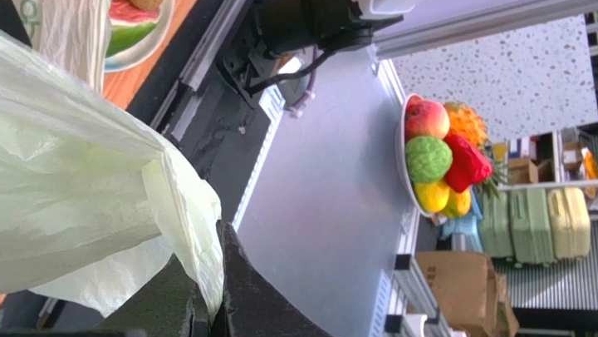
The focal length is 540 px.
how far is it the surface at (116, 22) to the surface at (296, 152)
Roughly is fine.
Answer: 33 centimetres
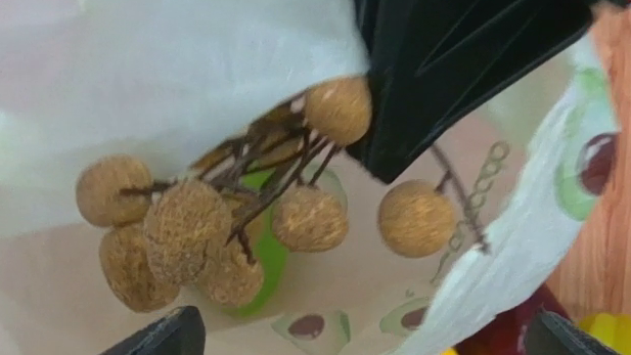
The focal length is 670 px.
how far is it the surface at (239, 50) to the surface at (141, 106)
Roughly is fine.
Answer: 4 centimetres
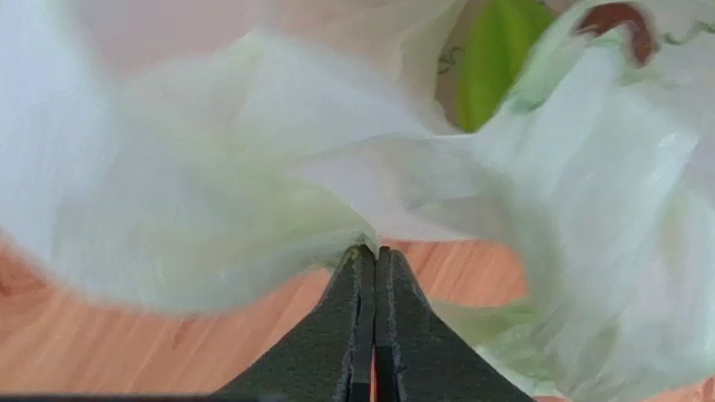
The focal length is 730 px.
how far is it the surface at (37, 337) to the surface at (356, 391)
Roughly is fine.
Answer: 39 centimetres
